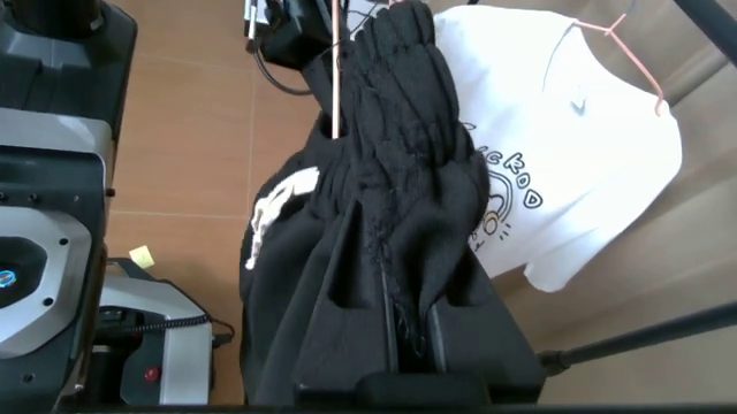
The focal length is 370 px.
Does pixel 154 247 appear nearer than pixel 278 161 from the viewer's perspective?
Yes

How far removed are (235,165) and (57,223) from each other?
1136 mm

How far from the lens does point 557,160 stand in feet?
1.94

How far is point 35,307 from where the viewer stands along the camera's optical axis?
1.120 feet

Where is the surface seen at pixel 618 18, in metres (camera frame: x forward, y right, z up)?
(0.821, 0.556, 0.412)

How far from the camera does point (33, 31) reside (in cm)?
46.1

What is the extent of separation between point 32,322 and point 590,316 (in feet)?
3.52

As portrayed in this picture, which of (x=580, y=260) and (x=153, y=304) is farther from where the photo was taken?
(x=153, y=304)

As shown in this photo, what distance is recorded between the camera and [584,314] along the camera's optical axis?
0.95 meters

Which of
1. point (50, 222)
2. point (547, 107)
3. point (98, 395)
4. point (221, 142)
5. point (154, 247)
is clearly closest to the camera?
point (50, 222)

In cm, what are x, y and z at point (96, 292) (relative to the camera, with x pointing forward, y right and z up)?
(39.5, -29.1, -9.5)

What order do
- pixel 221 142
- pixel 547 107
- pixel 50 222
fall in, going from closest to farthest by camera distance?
pixel 50 222, pixel 547 107, pixel 221 142

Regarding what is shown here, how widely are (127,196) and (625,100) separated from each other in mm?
1419

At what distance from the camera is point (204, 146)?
4.869ft

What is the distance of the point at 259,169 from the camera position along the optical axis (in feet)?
4.98

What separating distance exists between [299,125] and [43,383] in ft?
4.85

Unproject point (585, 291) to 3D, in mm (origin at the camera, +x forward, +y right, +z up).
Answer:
(922, 541, -216)

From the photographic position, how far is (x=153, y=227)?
1262mm

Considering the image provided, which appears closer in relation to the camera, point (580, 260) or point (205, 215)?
point (580, 260)

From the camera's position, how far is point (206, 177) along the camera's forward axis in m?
1.42

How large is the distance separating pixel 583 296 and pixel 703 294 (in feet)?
0.88

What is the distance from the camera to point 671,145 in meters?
0.50

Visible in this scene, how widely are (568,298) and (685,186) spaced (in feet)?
1.29
